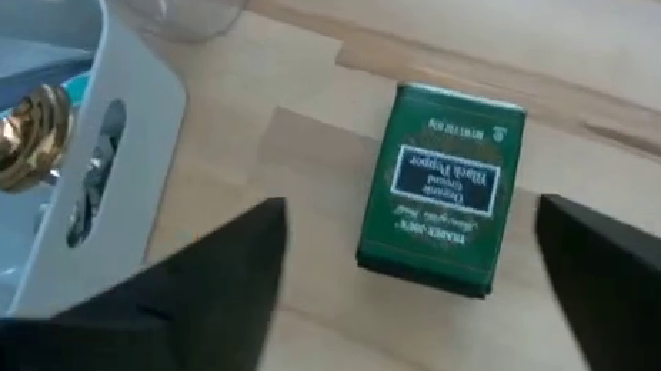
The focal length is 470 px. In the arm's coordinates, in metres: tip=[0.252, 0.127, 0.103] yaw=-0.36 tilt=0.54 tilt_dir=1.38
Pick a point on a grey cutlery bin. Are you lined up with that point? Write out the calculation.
Grey cutlery bin: at (53, 174)
Spot straight below the gripper: (425, 226)
Error right in the image ≈ -0.135 m
Error up in the image ≈ 0.018 m
Image right, in the arm's axes = (cos(yaw), sin(yaw)) = (cos(-0.36), sin(-0.36)) = (0.936, -0.352)
Image up, in the arm's axes = (-sin(yaw), cos(yaw)) = (0.352, 0.936)
Move = error right × image right + error up × image up = -0.135 × (0.936, -0.352) + 0.018 × (0.352, 0.936) = (-0.120, 0.064) m
Target = tip + move = (0.252, 0.127) + (-0.120, 0.064) = (0.132, 0.191) m
Distance to move = √((-0.120)² + 0.064²) = 0.136 m
Lined up (within 0.02 m)? 0.136 ≥ 0.02, so no
